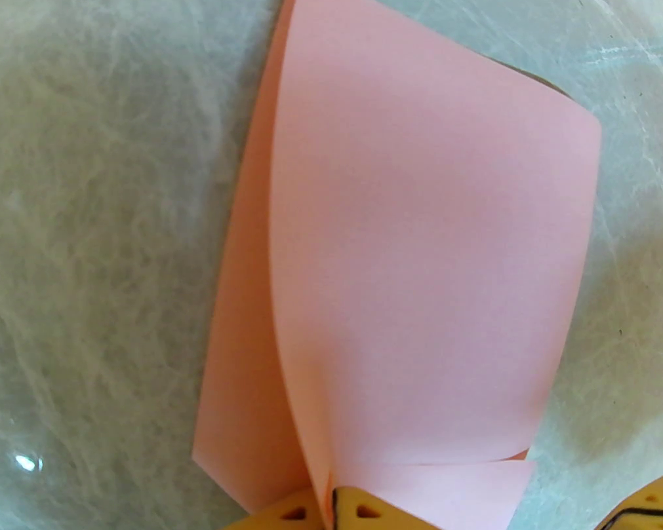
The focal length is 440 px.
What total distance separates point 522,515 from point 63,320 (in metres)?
0.159

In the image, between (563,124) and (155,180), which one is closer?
(155,180)

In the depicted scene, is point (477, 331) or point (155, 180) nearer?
point (155, 180)

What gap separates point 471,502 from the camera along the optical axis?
0.371 ft

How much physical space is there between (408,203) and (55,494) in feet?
0.309

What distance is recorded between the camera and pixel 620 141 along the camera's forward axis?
0.123m

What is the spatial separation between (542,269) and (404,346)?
0.047 meters

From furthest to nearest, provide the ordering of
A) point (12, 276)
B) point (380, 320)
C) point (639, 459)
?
point (639, 459), point (380, 320), point (12, 276)

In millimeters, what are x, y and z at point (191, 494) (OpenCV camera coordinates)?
(-29, 47, 78)

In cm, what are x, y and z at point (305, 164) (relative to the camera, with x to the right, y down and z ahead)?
(-0.4, -1.8, 7.8)

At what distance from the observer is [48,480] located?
65mm

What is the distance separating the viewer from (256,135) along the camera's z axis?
0.242 feet

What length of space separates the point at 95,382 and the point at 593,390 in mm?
156

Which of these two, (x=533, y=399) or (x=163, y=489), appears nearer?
(x=163, y=489)

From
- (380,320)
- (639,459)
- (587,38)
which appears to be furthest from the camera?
(639,459)

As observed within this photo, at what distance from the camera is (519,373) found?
0.111m

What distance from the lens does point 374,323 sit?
0.289 feet

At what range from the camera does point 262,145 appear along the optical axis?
0.074 meters

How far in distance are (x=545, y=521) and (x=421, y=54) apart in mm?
175

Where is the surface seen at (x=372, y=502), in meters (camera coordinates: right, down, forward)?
(0.009, 0.047, 0.078)

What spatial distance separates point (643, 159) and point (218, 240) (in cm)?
15.6

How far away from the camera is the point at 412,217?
8.8cm

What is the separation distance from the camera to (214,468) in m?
0.079
